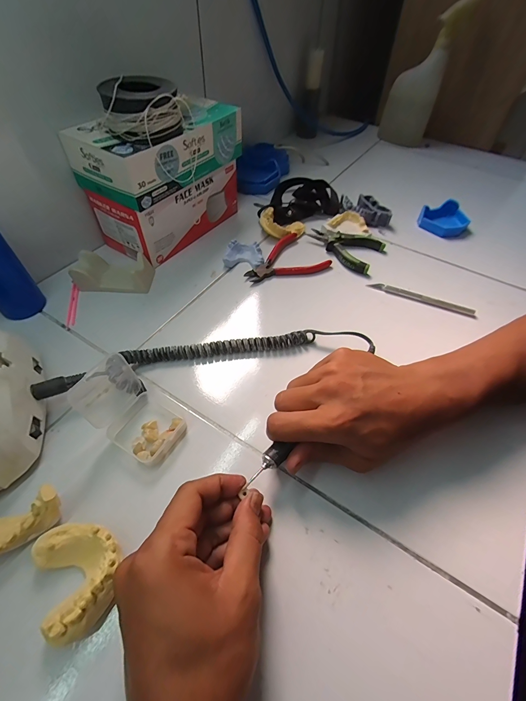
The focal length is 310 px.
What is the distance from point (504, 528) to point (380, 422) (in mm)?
145

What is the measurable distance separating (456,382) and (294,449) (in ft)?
0.484

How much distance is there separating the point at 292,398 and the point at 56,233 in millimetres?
426

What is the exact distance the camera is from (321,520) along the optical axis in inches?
10.09

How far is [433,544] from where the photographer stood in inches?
9.76

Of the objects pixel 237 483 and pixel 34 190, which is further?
pixel 34 190

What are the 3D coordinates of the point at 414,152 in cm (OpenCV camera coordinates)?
(34.4, -45.2, 71.0)

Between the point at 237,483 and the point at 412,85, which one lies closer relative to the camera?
the point at 237,483

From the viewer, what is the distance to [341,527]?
0.254 m

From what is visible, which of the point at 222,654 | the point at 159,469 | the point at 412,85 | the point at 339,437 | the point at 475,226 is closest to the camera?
the point at 222,654

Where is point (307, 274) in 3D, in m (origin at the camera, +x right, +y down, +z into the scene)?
(0.063, -0.107, 0.436)

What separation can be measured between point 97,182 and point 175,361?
0.765ft

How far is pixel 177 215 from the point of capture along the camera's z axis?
1.397 ft

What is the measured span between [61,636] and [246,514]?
0.431ft

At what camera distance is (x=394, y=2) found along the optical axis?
0.628 meters

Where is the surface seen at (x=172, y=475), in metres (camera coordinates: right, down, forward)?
(-0.080, 0.111, 0.275)

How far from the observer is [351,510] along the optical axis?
0.261 metres

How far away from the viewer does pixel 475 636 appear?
21.5 centimetres

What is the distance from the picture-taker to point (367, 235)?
481 millimetres

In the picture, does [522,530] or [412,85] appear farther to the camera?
[412,85]

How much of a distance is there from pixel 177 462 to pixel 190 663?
146 millimetres

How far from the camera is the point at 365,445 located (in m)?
0.239

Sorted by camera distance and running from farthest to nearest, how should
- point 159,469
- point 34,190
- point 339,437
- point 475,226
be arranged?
point 475,226
point 34,190
point 159,469
point 339,437
